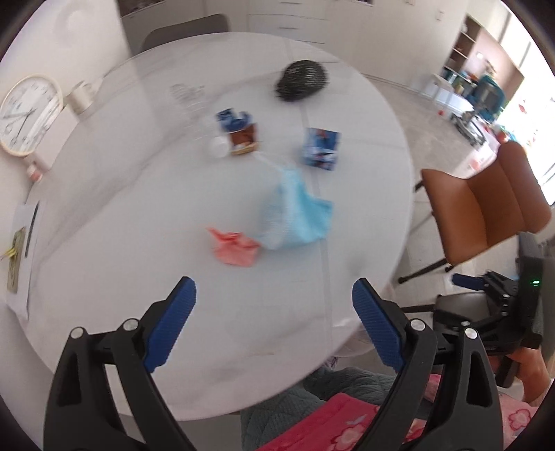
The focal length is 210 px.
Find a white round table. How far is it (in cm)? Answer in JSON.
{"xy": [139, 277], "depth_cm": 24.4}
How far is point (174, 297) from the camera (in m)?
0.087
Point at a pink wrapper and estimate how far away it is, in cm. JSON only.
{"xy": [236, 246], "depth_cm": 25.7}
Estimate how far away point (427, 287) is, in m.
0.995
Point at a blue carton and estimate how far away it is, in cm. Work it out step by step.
Pixel: (321, 148)
Opposite edges: (303, 145), (337, 152)
Apparent size = √((337 - 303)² + (152 - 145)²) = 35 px
Real size ≈ 5.3 cm
Depth = focal length · real size / apparent size = 210 · 5.3 / 35 = 31.8 cm
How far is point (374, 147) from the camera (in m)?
0.357
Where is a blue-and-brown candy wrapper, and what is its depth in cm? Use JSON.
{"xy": [239, 133], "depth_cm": 33.4}
